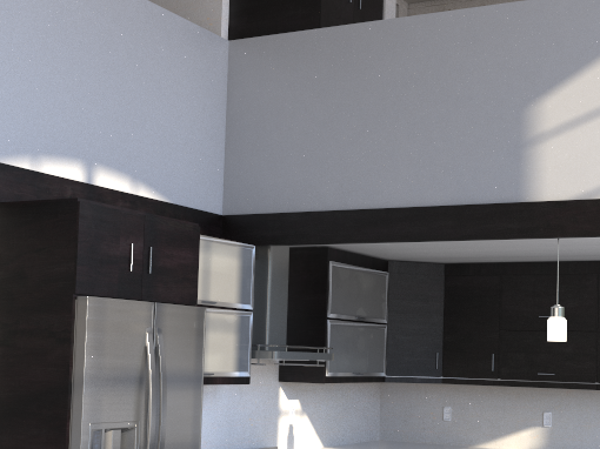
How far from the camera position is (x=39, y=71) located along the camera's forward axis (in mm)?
5212

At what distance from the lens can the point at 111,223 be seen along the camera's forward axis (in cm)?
468

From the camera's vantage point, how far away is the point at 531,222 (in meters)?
5.45

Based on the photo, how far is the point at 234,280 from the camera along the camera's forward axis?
598 centimetres

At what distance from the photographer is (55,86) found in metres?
5.31

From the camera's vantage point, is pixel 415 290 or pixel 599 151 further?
pixel 415 290

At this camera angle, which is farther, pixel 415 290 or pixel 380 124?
pixel 415 290

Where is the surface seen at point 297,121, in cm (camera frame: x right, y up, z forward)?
(-1, 61, 631)

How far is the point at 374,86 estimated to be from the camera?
607 cm

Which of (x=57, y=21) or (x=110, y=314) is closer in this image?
(x=110, y=314)

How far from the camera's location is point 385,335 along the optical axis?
7.64m

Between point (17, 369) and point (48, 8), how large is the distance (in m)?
1.83

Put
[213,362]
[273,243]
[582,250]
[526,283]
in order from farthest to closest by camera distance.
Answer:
[526,283]
[582,250]
[273,243]
[213,362]

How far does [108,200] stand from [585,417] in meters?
3.95

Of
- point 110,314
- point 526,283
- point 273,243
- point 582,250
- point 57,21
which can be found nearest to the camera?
point 110,314

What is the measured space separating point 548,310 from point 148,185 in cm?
313

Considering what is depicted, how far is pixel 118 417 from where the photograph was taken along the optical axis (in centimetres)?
456

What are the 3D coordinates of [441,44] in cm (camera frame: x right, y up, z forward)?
(80, 101, 588)

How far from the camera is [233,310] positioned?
595cm

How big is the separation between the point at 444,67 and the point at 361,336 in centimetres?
225

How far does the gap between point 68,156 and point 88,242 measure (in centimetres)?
94

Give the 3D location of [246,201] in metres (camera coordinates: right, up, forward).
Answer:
(-0.32, 0.14, 6.42)

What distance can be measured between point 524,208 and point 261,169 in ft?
5.58
